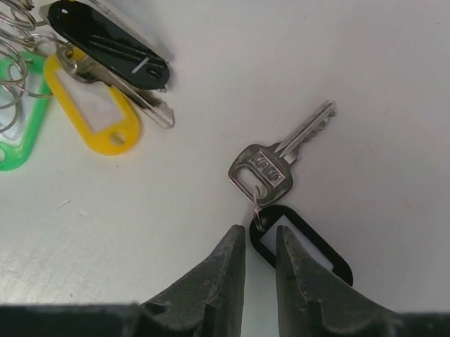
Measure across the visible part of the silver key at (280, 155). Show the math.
Real size ≈ 5.3 cm
Edge pixels: (244, 192), (333, 103)
Apparent size = √((333 - 244)² + (192 - 103)²) = 126 px
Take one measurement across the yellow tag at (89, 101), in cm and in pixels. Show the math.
Real size ≈ 2.0 cm
Edge pixels: (68, 116), (112, 86)
Apparent size = √((112 - 68)² + (116 - 86)²) = 53 px
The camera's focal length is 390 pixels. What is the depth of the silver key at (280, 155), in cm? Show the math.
Depth = focal length × real size / apparent size = 390 × 5.3 / 126 = 16.4 cm
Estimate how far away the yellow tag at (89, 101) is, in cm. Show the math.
Depth = focal length × real size / apparent size = 390 × 2.0 / 53 = 14.7 cm
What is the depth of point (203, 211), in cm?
15.5
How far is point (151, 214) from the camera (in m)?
0.154
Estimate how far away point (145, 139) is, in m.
0.156
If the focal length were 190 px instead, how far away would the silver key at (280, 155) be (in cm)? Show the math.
Depth = focal length × real size / apparent size = 190 × 5.3 / 126 = 8.0 cm
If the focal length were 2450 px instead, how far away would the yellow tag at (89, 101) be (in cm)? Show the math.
Depth = focal length × real size / apparent size = 2450 × 2.0 / 53 = 92.5 cm
